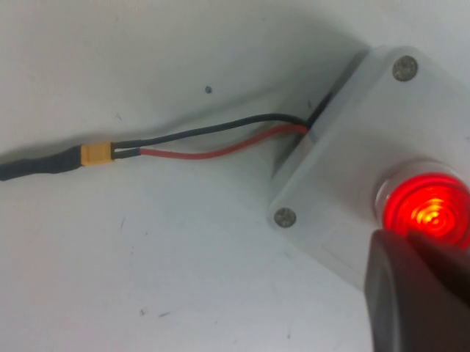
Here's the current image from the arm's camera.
The distance between the lens and the grey box is 14.0 cm.
The physical width of the yellow connector comes out to 1.0 cm.
From one end to the other, the yellow connector is roughly 1.6 cm.
Going straight from the button switch at (x=429, y=209) to the grey box at (x=345, y=147) covers 3.0 cm.
